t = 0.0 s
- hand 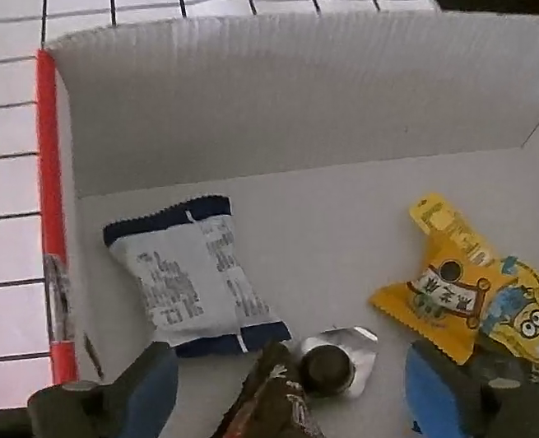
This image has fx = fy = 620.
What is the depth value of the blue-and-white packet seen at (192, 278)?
I'd estimate 277 millimeters.
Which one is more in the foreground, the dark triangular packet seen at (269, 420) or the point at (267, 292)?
Going with the dark triangular packet seen at (269, 420).
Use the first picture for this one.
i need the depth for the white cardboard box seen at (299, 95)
284 millimeters.
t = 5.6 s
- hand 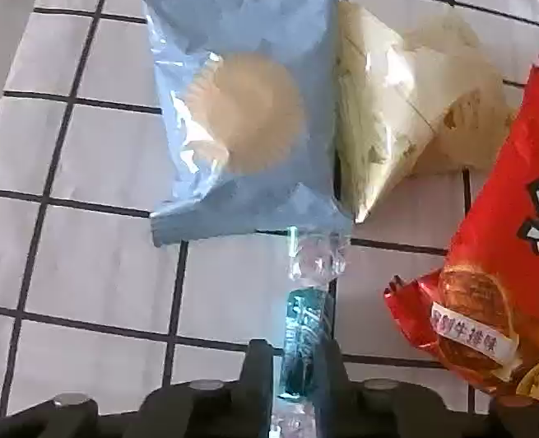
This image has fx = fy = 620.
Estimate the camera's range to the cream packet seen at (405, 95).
The depth is 177 millimeters.
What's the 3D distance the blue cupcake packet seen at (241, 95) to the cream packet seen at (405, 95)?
Around 48 millimeters.
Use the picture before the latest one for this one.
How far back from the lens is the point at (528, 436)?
The camera is 77 millimeters from the point at (528, 436).
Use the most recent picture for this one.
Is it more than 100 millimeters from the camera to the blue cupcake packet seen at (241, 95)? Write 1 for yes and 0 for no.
1
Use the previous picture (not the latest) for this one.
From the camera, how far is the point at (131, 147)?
I'd say 285 millimeters.
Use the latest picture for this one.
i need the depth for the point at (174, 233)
About 188 millimeters.
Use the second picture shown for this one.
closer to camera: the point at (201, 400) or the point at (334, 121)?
The point at (201, 400) is closer to the camera.
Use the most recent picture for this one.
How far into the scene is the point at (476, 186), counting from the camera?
It's roughly 212 millimeters from the lens.
